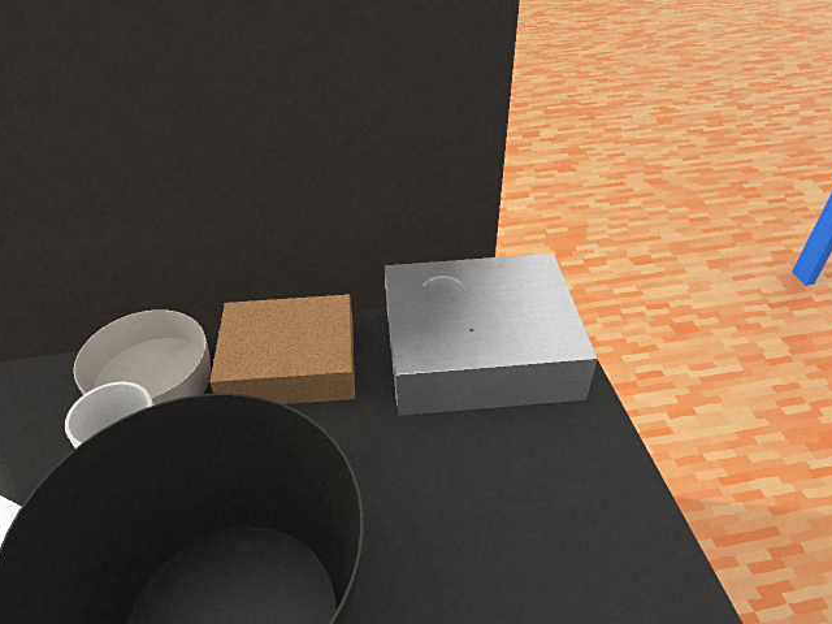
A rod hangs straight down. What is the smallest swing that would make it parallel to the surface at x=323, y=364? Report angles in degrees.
~90 degrees
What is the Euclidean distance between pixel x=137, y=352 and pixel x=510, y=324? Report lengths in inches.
~15.8 inches
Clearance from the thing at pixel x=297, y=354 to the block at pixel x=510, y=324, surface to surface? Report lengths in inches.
~1.6 inches
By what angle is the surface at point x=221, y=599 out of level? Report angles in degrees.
~0 degrees
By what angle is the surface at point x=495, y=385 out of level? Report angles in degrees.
~90 degrees
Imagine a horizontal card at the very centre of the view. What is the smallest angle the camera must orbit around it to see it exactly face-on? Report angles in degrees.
~47 degrees
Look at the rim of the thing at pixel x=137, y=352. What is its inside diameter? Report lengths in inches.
~4.9 inches
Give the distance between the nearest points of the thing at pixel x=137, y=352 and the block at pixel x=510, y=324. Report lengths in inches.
~7.4 inches
